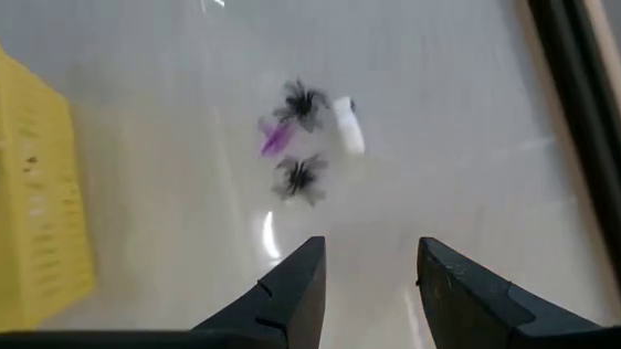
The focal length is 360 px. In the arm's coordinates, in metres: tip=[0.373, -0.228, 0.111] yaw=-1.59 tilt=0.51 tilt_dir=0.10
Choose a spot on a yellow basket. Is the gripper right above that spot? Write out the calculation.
Yellow basket: at (44, 277)
Spot straight below the gripper: (375, 253)
Gap right in the picture: about -0.168 m
Gap up in the picture: about -0.013 m
Picture right, in the arm's axes = (cos(yaw), sin(yaw)) = (cos(-1.59), sin(-1.59)) = (-0.019, -1.000)
Picture up, in the arm's axes = (-sin(yaw), cos(yaw)) = (1.000, -0.019)
Move = gap right * picture right + gap up * picture up = -0.168 * (-0.019, -1.000) + (-0.013) * (1.000, -0.019) = (-0.010, 0.168) m
Goal = tip + move = (0.373, -0.228) + (-0.010, 0.168) = (0.363, -0.060) m
Length of the move = sqrt((-0.010)^2 + 0.168^2) = 0.168 m
Lined up (within 0.02 m)? 0.168 >= 0.02, so no
